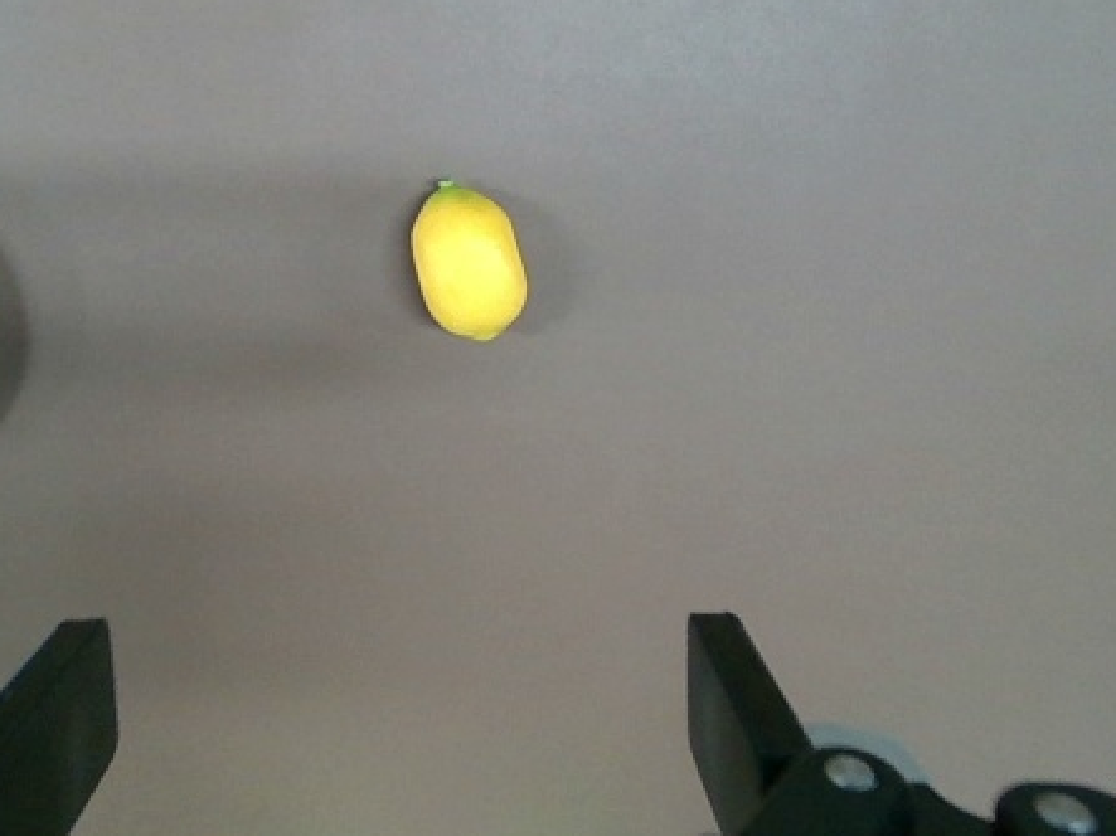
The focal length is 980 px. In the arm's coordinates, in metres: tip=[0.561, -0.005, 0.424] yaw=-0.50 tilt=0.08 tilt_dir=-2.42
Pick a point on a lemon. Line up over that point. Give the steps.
Lemon: pixel (464, 242)
Spot straight below the gripper: (459, 252)
Gap right in the image ~ 0.003 m
Gap up in the image ~ 0.005 m
Image right, in the arm's axes = (cos(yaw), sin(yaw)) = (cos(-0.50), sin(-0.50)) = (0.878, -0.479)
Image up, in the arm's axes = (-sin(yaw), cos(yaw)) = (0.479, 0.878)
Move = gap right * image right + gap up * image up = 0.003 * (0.878, -0.479) + 0.005 * (0.479, 0.878) = (0.005, 0.003) m
Goal = tip + move = (0.561, -0.005) + (0.005, 0.003) = (0.566, -0.002) m
Distance to move = sqrt(0.005**2 + 0.003**2) = 0.006 m
Lined up already (within 0.02 m)? 0.006 < 0.02, so yes
